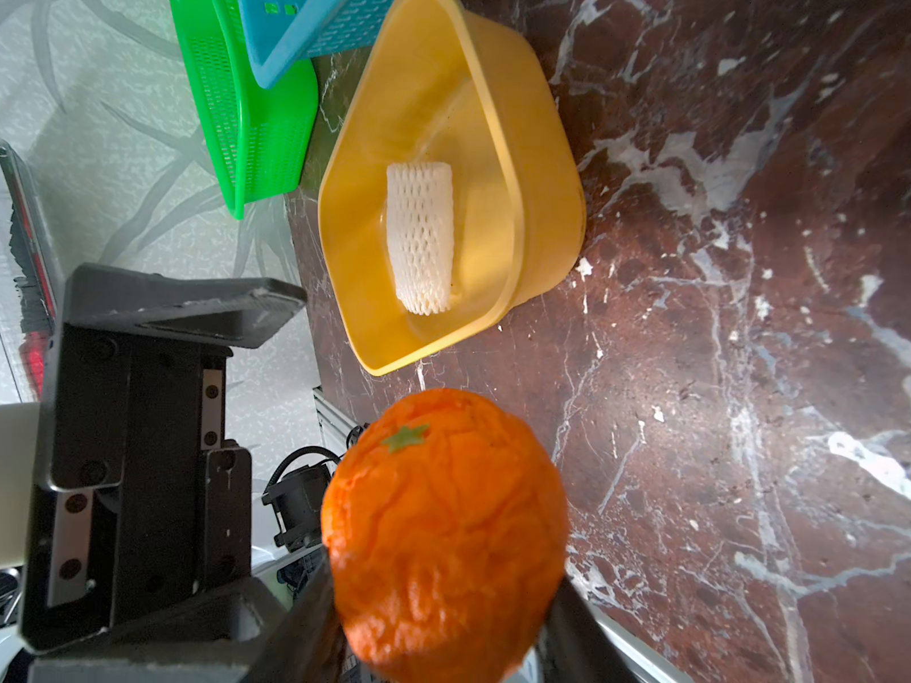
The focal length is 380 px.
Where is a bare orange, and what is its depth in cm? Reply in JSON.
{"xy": [442, 532], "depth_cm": 6.8}
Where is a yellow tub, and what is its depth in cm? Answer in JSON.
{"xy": [548, 177], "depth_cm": 17.5}
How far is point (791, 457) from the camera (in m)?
0.157
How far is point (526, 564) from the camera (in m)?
0.071
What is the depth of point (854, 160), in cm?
12.5
